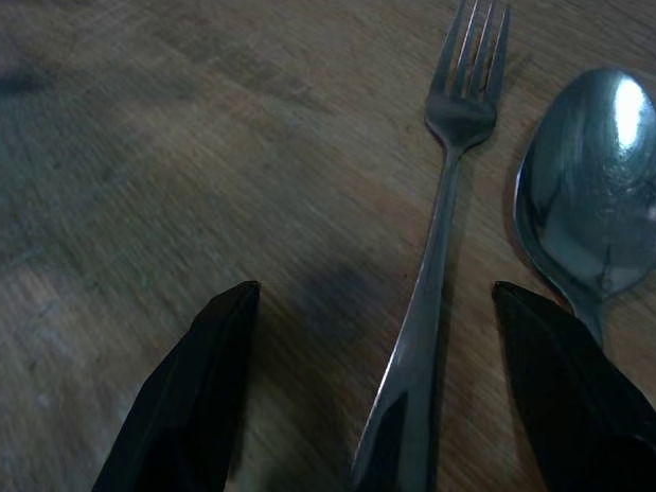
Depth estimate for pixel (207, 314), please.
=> 8.6 cm.
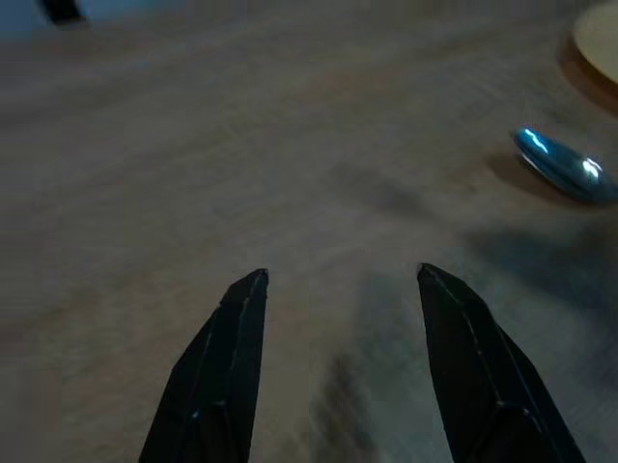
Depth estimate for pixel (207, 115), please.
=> 27.7 cm.
